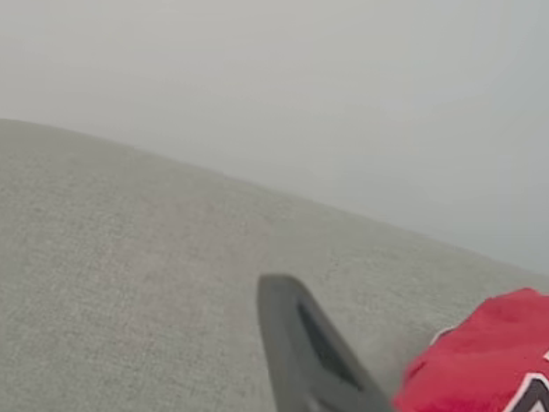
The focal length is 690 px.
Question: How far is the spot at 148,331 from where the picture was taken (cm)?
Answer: 33.1 cm

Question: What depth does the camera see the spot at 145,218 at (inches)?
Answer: 16.6 in

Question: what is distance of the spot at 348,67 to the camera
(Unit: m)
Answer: 0.660 m

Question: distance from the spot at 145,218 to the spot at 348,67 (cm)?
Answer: 31.0 cm

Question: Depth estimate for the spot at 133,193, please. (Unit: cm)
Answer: 44.3 cm

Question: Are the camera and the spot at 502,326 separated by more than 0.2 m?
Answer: yes

